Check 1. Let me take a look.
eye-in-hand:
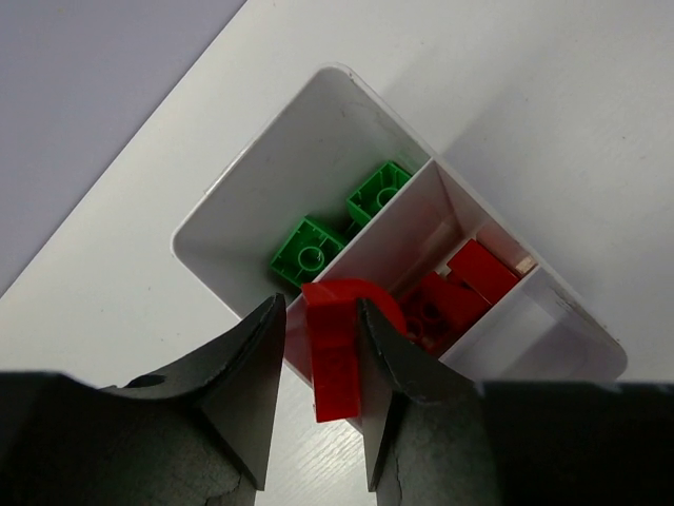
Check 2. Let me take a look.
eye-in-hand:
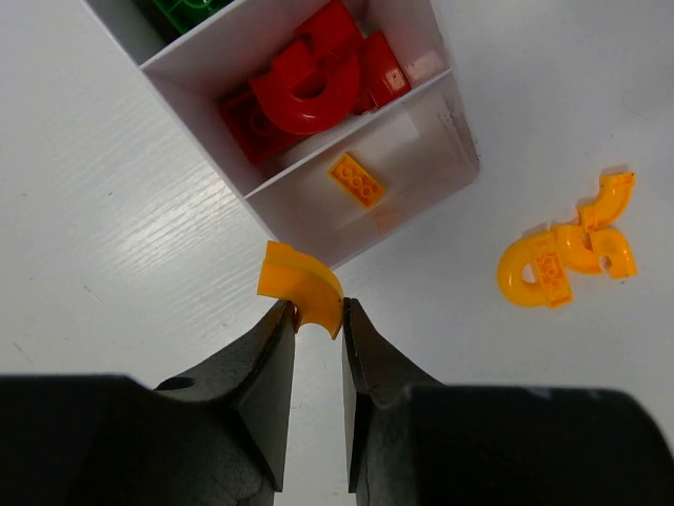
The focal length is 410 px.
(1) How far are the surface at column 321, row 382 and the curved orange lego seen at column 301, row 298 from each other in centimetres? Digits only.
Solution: 15.6
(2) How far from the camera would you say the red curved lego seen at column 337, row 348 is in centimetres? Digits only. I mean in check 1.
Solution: 13.8
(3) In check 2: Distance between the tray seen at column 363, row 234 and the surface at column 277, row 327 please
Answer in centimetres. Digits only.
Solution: 10.7
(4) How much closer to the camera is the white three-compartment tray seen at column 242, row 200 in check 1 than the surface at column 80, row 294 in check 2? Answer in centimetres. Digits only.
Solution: 9.2
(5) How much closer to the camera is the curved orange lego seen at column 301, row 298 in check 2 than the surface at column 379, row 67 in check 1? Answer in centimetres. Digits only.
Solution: 15.3
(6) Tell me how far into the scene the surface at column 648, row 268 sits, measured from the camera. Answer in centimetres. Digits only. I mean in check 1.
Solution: 21.1
